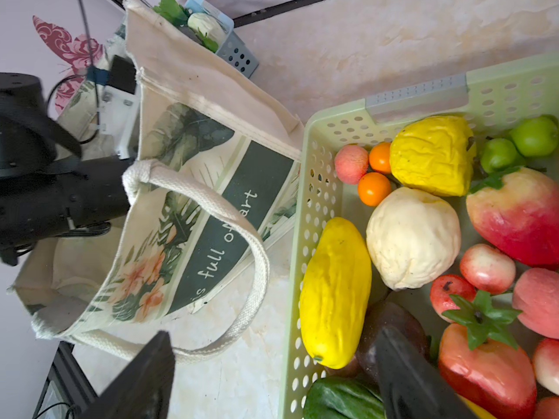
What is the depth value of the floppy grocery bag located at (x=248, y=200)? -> 295mm, roughly.
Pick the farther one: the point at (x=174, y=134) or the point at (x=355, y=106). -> The point at (x=355, y=106) is the more distant one.
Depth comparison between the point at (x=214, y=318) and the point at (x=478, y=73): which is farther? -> The point at (x=214, y=318) lies farther out.
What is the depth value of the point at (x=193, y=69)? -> Looks like 272mm.
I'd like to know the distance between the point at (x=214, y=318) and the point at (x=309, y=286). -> ~232mm
